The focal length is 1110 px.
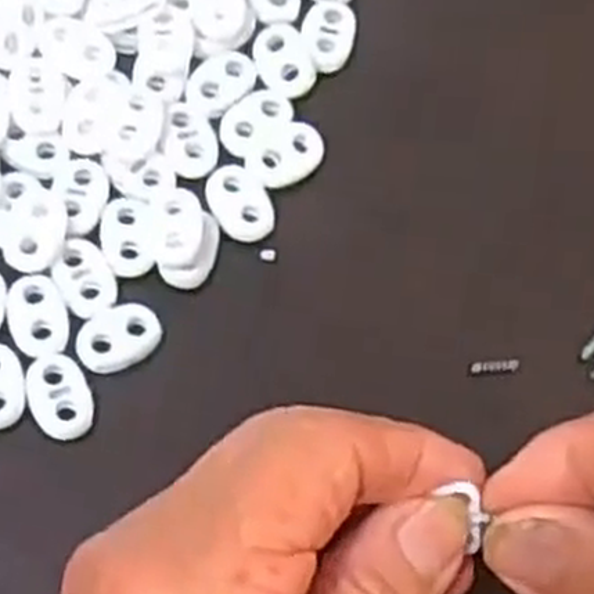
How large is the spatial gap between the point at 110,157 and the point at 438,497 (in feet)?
0.455

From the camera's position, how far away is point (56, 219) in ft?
0.947

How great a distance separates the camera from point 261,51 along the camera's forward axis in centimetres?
32.3

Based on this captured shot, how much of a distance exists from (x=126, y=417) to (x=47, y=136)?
81 millimetres

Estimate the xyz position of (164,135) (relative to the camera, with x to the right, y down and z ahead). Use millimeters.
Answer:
(-37, -44, 306)

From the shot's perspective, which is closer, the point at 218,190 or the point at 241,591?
the point at 241,591

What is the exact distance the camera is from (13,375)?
0.273m

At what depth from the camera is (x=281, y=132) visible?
0.314 meters

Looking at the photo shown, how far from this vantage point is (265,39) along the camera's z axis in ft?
1.064

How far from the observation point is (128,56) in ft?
1.027

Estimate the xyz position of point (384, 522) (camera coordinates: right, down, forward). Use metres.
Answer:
(0.017, 0.044, 0.215)

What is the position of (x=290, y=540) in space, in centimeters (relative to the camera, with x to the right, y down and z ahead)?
(-0.1, 4.1, 18.3)

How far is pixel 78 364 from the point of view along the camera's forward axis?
0.278 metres

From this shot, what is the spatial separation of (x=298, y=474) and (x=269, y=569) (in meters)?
0.018

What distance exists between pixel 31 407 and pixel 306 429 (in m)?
0.099

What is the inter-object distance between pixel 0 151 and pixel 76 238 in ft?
0.107

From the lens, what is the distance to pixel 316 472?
0.623 ft

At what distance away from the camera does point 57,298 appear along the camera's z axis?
28.3 centimetres

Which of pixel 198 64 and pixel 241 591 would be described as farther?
pixel 198 64

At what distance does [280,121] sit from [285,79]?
0.013 m
